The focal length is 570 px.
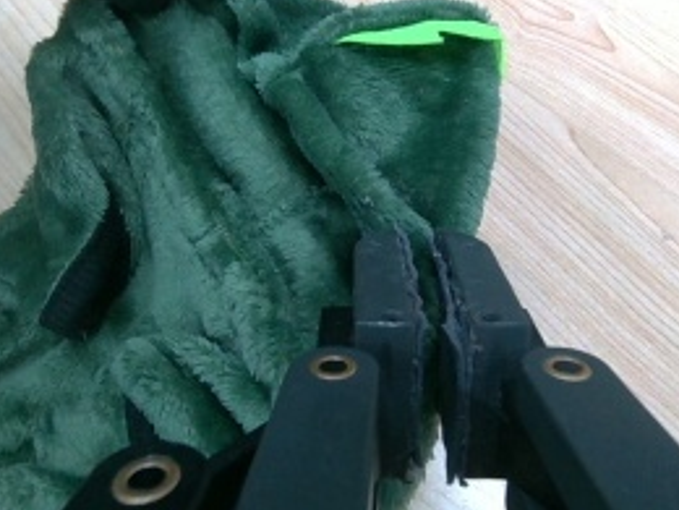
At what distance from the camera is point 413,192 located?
0.117 meters

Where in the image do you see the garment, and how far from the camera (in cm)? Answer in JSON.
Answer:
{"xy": [178, 119], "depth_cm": 14.3}

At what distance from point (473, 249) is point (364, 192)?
0.025 meters

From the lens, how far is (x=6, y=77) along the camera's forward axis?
27.2cm

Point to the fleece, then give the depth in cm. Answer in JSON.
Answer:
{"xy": [84, 273], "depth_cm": 14.1}

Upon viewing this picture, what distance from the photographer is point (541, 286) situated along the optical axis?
0.197 m

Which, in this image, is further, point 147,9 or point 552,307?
point 552,307

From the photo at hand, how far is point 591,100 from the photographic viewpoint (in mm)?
232

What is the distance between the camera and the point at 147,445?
0.062 metres

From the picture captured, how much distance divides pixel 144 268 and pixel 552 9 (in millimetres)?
222

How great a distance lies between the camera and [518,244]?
205 mm

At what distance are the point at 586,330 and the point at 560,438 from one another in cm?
14.5

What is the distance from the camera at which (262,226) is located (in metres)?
0.126

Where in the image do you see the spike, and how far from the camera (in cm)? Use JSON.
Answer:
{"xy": [424, 35], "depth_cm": 12.6}

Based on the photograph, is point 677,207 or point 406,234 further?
point 677,207

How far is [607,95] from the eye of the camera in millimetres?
232

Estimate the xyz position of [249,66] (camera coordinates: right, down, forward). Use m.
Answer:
(-0.022, -0.046, 0.139)

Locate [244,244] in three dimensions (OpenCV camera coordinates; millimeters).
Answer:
(-20, -2, 124)

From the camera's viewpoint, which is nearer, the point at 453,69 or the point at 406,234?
the point at 406,234

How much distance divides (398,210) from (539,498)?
0.057 m
